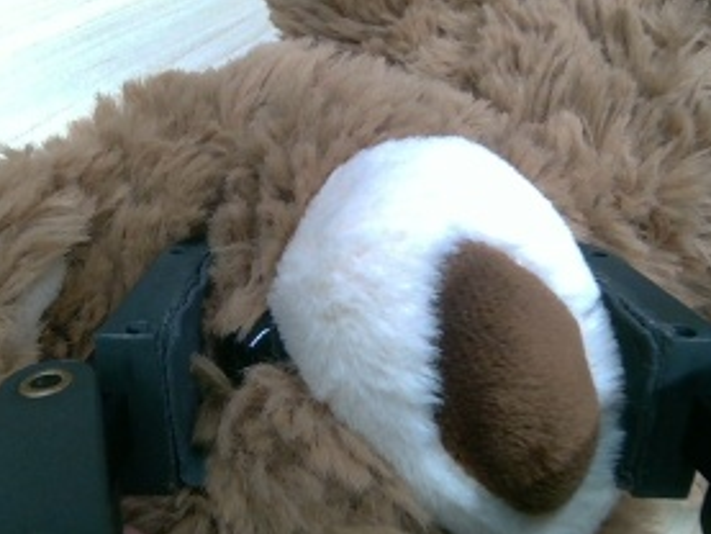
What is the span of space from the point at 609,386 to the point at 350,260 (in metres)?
0.04

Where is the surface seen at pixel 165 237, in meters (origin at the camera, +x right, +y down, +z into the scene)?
(-0.033, -0.005, 0.094)

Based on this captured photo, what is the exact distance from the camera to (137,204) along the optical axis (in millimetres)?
92

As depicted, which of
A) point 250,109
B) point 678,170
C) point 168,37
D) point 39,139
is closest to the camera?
point 250,109

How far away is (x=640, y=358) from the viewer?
7.4 cm

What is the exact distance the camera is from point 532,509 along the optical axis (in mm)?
70

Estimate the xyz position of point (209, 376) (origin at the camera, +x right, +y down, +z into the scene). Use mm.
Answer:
(-21, 16, 81)

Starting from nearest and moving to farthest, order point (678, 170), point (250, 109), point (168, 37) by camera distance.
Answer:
point (250, 109) < point (678, 170) < point (168, 37)

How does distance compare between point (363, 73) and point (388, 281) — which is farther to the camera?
point (363, 73)

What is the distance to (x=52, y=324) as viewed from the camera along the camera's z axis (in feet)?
0.30

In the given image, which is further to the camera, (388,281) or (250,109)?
(250,109)

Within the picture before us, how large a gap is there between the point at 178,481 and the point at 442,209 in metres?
0.05

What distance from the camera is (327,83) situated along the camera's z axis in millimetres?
98

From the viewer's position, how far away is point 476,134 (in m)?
0.10

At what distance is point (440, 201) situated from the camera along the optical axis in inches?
3.08

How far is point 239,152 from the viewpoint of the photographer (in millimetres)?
94

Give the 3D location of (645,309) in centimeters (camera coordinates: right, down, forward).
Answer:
(3.9, 0.6, 7.7)

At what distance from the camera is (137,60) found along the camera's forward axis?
0.19 metres

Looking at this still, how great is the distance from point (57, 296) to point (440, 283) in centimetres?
6.3

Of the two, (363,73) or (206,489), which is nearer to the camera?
(206,489)

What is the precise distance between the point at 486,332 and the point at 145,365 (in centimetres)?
4.3

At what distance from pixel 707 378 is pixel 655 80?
3.05 inches
